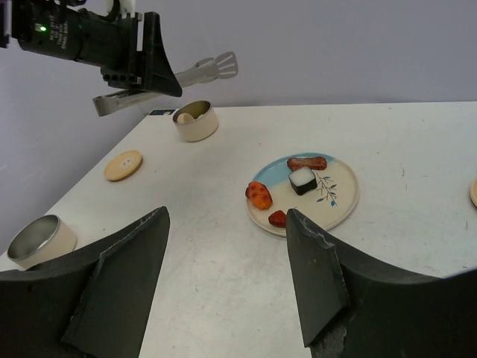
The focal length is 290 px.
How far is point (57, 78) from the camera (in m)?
0.822
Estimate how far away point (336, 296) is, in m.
0.074
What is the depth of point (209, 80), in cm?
51.6
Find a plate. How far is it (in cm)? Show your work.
Pixel: (332, 201)
Edge pixels: (246, 202), (357, 184)
Size in pixels = √((357 - 246)² + (202 - 184)²) = 112 px
True size ≈ 20.4 cm
Distance = focal length · true size / size in pixels = 290 · 20.4 / 112 = 52.8 cm
